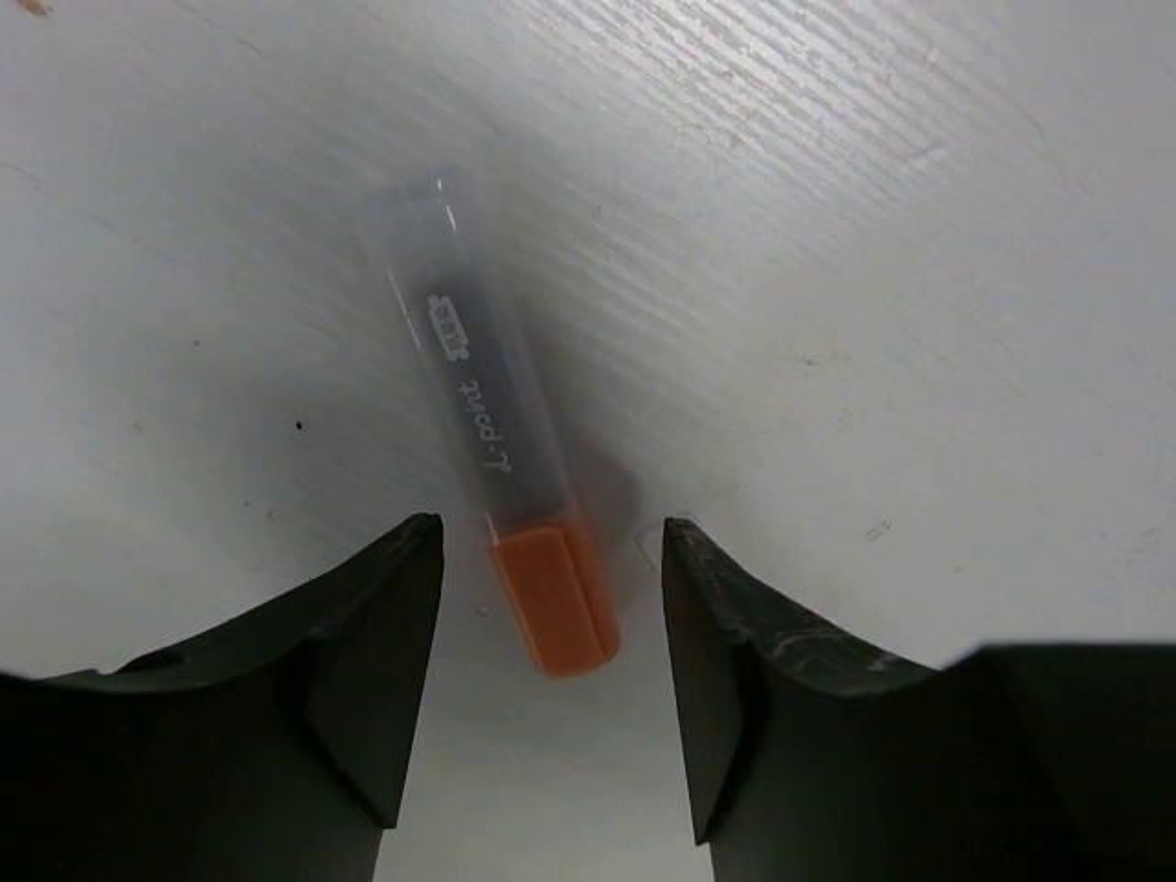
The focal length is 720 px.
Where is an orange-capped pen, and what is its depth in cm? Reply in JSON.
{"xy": [423, 243], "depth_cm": 14.1}
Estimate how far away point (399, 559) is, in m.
0.114
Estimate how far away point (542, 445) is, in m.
0.157
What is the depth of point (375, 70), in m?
0.128
